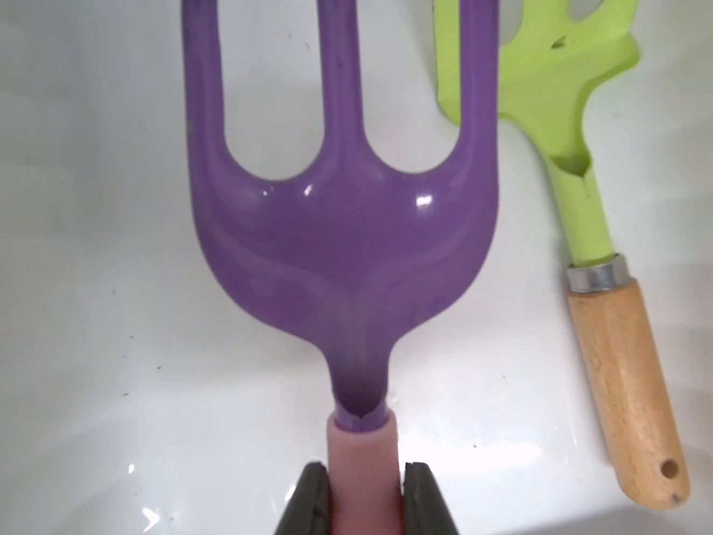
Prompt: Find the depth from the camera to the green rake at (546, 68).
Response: 5.0 inches

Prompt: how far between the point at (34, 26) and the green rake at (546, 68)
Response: 6.9 inches

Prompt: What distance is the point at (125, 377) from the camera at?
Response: 5.4 inches

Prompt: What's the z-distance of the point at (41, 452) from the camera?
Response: 4.6 inches

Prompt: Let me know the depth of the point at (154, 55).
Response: 5.2 inches

